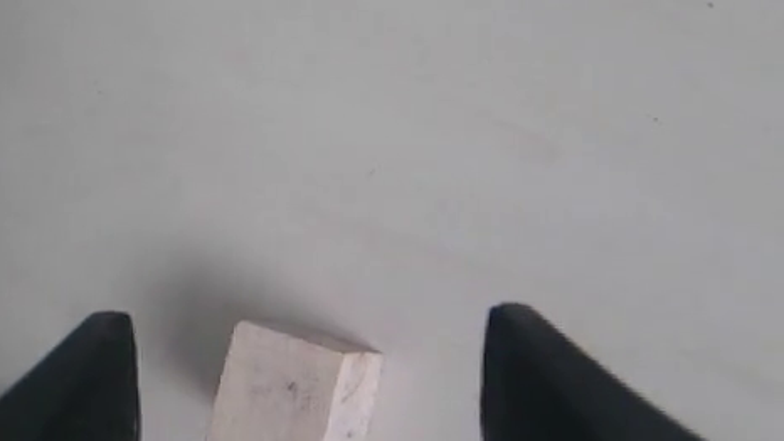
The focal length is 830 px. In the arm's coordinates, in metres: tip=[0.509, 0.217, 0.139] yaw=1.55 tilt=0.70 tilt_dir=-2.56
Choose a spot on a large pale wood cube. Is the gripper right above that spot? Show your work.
Large pale wood cube: at (296, 394)
Spot straight below the gripper: (521, 343)
Error right in the picture: about -0.061 m
Error up in the picture: about -0.016 m
Picture right, in the arm's axes = (cos(yaw), sin(yaw)) = (cos(1.55), sin(1.55)) = (0.021, 1.000)
Picture up, in the arm's axes = (-sin(yaw), cos(yaw)) = (-1.000, 0.021)
Move = error right * picture right + error up * picture up = -0.061 * (0.021, 1.000) + (-0.016) * (-1.000, 0.021) = (0.015, -0.061) m
Target = tip + move = (0.509, 0.217) + (0.015, -0.061) = (0.524, 0.156) m
Distance to move = sqrt(0.015^2 + (-0.061)^2) = 0.063 m
Lined up (within 0.02 m)? 0.063 >= 0.02, so no
